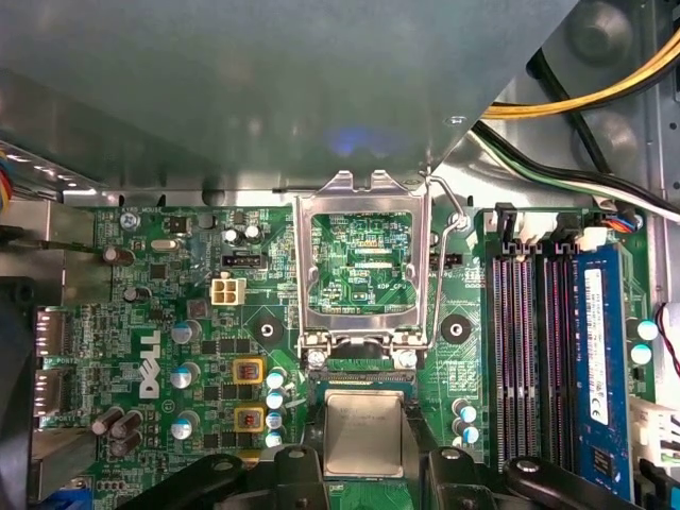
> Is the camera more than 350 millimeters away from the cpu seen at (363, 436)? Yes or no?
No
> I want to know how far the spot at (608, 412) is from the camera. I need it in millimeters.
142 millimeters, roughly.
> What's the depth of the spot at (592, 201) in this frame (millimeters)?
I'd estimate 177 millimeters.
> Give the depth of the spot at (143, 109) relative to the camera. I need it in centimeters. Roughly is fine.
Its depth is about 10 centimeters.
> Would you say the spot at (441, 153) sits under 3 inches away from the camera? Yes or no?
No
